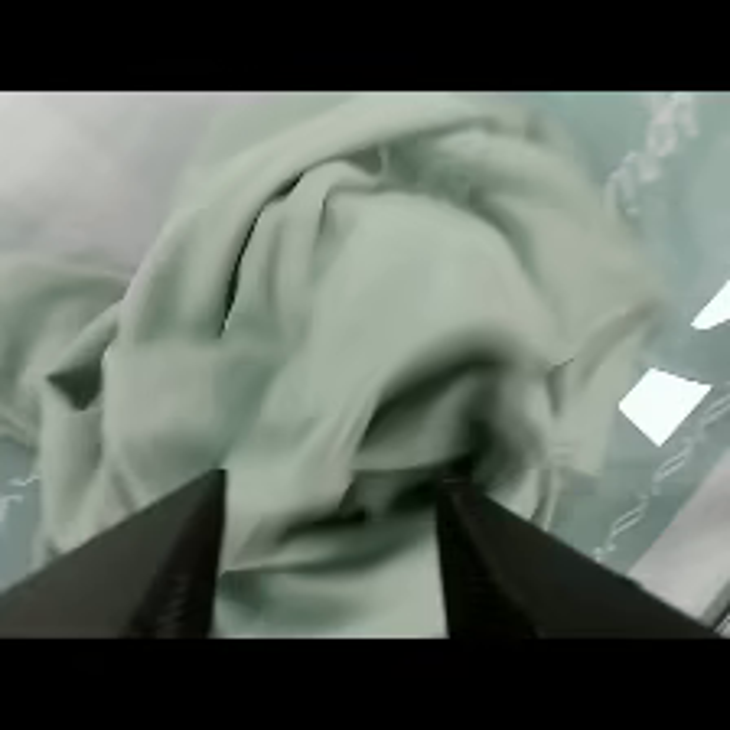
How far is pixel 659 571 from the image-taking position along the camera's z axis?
0.381 metres

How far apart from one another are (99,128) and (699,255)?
0.272 m

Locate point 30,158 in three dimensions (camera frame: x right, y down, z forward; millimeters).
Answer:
(-121, -86, 306)

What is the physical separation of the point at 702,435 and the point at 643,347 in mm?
54

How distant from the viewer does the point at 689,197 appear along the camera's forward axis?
361 mm

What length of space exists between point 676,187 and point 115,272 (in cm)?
25.3

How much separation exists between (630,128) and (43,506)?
0.994 ft

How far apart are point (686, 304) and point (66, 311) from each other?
279mm

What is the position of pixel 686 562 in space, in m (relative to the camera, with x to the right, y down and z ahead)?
(0.169, 0.091, 0.383)

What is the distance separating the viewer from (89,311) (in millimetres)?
319

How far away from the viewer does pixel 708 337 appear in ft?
1.221

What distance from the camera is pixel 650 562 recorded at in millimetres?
380

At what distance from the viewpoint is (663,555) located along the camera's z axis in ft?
1.249

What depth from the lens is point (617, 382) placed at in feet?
1.198

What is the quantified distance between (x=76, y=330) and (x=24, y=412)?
3.9 centimetres

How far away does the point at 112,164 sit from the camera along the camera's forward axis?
0.311 meters

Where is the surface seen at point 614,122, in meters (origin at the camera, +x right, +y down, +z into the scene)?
(0.122, -0.114, 0.349)

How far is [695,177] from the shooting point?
1.184 feet
